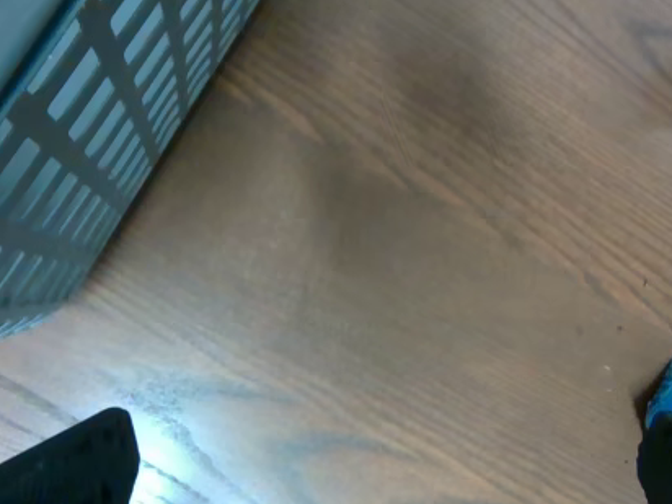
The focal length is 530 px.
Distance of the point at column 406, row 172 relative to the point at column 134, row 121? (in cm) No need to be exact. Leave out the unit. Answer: 22
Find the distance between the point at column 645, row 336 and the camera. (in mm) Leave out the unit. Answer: 430
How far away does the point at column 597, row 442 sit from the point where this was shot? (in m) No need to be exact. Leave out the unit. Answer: 0.41
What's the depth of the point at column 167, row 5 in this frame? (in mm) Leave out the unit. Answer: 221
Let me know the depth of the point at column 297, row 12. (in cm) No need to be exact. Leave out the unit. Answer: 43
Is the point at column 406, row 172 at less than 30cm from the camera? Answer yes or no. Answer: no
